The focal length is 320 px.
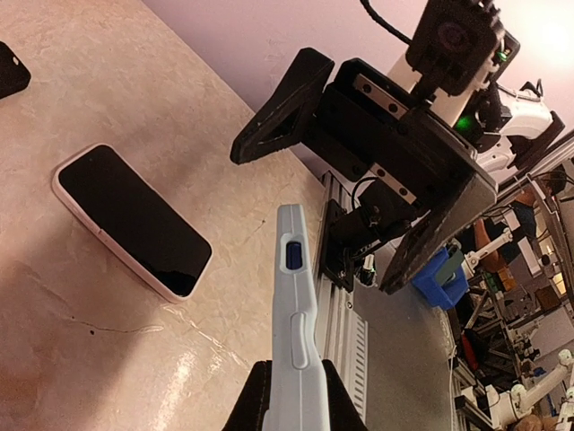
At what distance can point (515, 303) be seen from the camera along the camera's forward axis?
9.651 ft

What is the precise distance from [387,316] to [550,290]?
362.5cm

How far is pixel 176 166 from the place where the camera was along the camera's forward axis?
1.086ft

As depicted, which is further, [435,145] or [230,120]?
[230,120]

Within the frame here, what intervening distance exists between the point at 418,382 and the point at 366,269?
233mm

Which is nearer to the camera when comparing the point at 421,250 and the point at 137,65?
the point at 421,250

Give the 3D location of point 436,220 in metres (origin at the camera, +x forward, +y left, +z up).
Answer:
(0.140, -0.071, -0.002)

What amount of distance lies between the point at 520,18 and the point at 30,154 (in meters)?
0.806

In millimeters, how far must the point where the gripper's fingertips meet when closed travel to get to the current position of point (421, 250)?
79

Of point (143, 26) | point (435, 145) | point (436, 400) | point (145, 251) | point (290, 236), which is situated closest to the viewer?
point (290, 236)

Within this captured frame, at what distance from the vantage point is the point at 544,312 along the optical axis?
8.326 feet

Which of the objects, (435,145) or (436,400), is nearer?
(435,145)

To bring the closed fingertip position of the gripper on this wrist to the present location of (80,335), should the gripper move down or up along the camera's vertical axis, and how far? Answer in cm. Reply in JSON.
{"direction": "down", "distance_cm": 2.8}

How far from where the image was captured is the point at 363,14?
50.8cm

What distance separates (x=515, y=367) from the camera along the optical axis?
2435 millimetres

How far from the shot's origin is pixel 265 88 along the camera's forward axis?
621 mm

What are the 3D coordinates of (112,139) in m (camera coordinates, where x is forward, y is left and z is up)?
(0.276, 0.174, 0.076)

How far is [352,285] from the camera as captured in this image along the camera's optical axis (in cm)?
47.1

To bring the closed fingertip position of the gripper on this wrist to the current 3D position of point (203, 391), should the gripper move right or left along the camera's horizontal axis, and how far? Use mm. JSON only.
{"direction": "left", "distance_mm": 67}

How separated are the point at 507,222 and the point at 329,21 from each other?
1.997ft

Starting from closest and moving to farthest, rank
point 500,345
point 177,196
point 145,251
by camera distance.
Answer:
point 145,251 < point 177,196 < point 500,345

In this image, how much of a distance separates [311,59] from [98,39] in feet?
1.147

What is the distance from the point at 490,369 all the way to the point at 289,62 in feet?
11.652

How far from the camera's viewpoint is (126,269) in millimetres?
222

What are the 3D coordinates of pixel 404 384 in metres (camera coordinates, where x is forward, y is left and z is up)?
(0.442, -0.189, -0.274)

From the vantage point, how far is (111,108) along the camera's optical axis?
295 mm

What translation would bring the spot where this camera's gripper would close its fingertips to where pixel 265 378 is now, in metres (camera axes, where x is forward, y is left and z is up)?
(-0.020, 0.007, 0.009)
